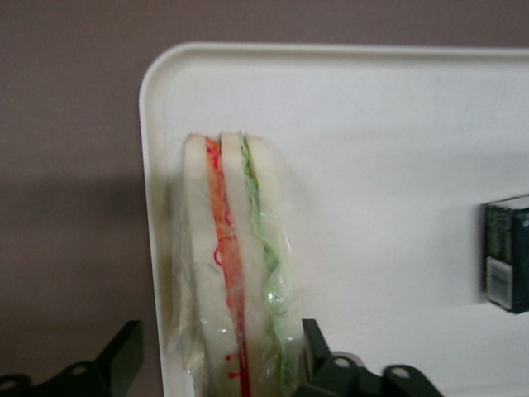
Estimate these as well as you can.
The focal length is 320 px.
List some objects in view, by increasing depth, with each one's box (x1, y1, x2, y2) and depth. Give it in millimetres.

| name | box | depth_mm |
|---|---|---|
| wrapped sandwich | [175, 133, 303, 397] | 139 |
| black box | [485, 196, 529, 313] | 200 |
| white tray | [140, 44, 529, 397] | 213 |

